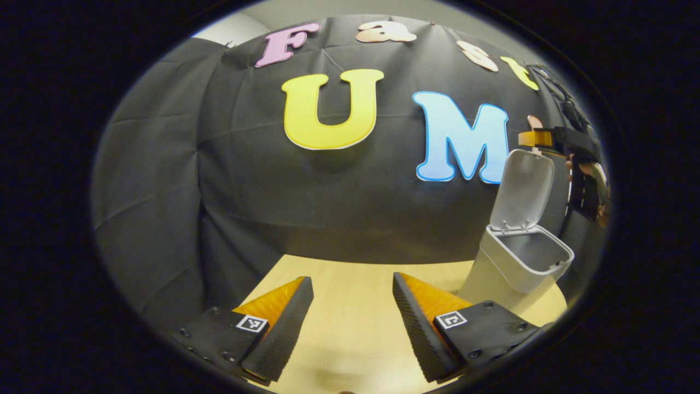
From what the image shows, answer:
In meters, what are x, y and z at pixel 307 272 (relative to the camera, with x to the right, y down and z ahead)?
(-0.162, 0.301, 0.597)

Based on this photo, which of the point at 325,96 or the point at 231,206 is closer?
the point at 325,96

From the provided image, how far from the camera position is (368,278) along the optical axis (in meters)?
0.594

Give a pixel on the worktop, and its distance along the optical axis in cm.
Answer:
(350, 328), 39.0 cm

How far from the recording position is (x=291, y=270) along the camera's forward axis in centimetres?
60.8

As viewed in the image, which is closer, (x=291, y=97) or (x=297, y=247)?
(x=291, y=97)

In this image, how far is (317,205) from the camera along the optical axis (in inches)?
22.47

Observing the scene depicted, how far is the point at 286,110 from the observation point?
0.472 meters

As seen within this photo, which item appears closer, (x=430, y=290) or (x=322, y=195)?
(x=430, y=290)

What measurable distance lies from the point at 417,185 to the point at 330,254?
42.0 cm

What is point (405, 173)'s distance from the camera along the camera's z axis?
508mm

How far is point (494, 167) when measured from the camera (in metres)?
0.442

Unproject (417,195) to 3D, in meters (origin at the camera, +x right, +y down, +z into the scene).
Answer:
(0.212, -0.024, 0.525)

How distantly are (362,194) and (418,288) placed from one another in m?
0.450

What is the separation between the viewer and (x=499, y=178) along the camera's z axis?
0.447 m

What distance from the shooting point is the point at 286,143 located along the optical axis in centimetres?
51.4

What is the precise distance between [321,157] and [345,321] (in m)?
0.584

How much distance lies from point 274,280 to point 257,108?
2.324 ft
